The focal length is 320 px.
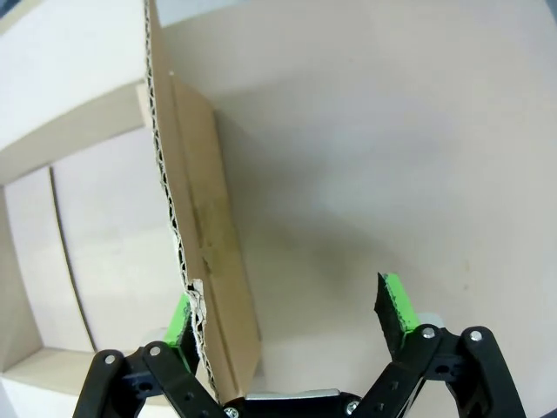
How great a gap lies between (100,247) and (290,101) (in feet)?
0.849

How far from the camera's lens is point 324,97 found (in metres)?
0.281

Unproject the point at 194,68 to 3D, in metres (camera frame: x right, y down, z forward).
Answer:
(-0.086, -0.151, 0.293)

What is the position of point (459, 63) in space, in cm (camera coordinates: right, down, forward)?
(18.5, -15.6, 26.0)

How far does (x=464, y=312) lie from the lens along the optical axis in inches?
11.10

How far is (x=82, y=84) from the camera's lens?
0.596 ft

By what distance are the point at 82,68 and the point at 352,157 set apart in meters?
0.238

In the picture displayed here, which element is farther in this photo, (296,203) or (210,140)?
(296,203)

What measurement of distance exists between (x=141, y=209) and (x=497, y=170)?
1.206 feet

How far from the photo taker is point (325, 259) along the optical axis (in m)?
0.294

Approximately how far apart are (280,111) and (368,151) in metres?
0.089

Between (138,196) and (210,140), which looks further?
(138,196)

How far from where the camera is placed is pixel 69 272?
0.328m

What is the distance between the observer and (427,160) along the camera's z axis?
0.274 m

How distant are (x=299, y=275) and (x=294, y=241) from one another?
0.109 ft

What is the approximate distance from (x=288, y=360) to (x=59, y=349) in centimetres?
32.6

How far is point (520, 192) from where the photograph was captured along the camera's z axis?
263mm

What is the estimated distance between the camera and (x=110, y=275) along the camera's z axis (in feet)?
1.054

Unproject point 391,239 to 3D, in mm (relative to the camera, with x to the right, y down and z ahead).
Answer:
(105, 22, 285)

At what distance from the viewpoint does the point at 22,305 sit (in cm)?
33.7
